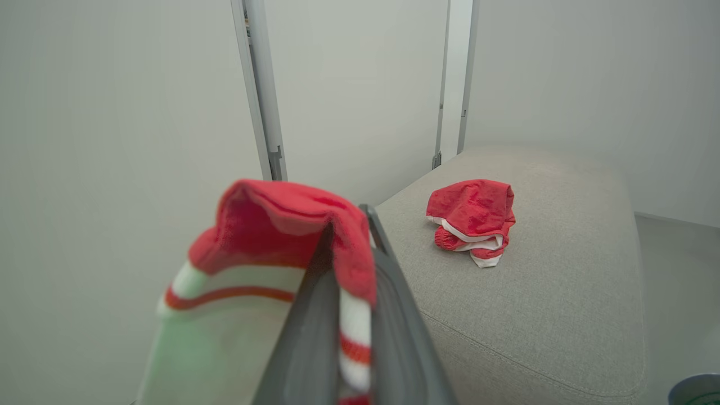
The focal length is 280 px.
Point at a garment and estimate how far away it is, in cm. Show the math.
Position in the image: (471, 204)
Edge pixels: (461, 251), (479, 179)
Size in the image = sqrt((479 - 461)^2 + (251 - 179)^2) = 74 px
Real size: about 13.0 cm
Distance from the camera = focal length * real size / size in the image = 280 * 13.0 / 74 = 49.2 cm
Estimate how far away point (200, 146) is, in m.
0.559
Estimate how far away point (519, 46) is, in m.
1.160
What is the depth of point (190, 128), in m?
0.536
